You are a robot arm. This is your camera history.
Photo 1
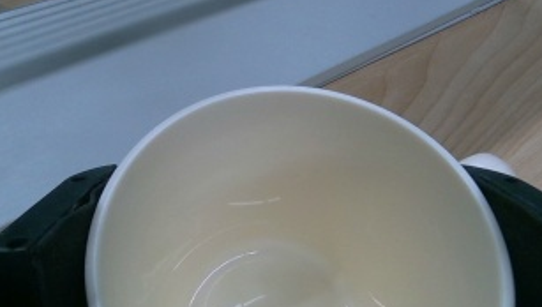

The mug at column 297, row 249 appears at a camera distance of 4.9 in.
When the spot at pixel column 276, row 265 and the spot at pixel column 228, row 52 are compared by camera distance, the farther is the spot at pixel column 228, row 52.
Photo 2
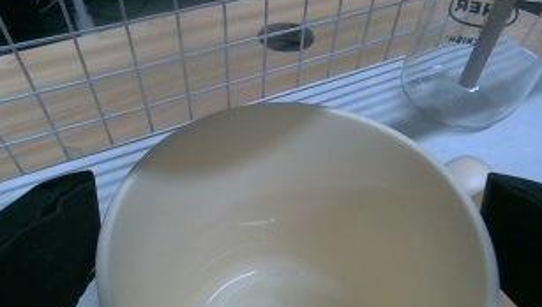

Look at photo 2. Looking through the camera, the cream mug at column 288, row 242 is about 4.5 in away.
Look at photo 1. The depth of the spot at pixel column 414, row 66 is 10.0 in.
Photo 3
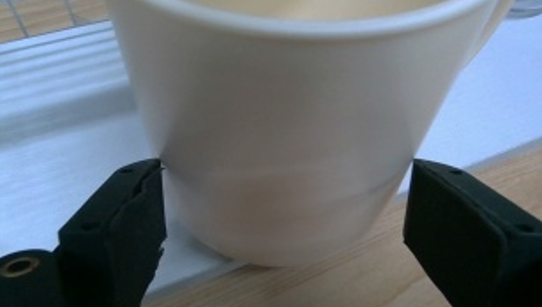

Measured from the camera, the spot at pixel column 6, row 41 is 8.4 in away.
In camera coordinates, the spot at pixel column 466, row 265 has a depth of 3.0 in.
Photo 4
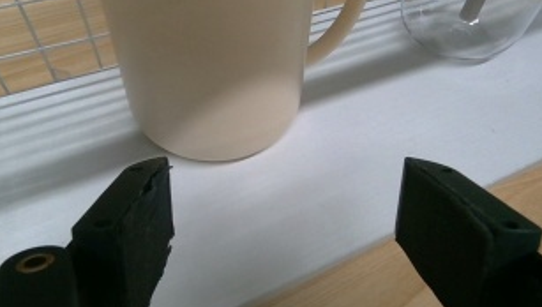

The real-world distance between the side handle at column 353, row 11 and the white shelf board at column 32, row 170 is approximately 6.5 in.
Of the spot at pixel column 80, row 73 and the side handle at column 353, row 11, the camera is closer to the side handle at column 353, row 11.
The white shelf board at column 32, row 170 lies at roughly 6.7 in from the camera.
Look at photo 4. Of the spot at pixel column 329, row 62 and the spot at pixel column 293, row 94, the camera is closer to the spot at pixel column 293, row 94.
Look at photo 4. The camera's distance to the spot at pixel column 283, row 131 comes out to 7.5 in.
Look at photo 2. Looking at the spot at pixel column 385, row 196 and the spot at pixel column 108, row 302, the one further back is the spot at pixel column 385, row 196.
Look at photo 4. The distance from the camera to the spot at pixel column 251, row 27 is 5.1 in.
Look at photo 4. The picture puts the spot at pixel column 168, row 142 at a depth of 6.8 in.
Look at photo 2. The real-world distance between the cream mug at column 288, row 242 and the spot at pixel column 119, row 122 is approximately 7.1 in.
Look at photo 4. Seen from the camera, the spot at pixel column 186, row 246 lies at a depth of 6.1 in.
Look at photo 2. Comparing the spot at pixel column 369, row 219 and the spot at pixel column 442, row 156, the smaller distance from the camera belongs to the spot at pixel column 369, row 219.
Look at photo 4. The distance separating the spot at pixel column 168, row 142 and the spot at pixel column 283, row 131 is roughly 2.2 in.
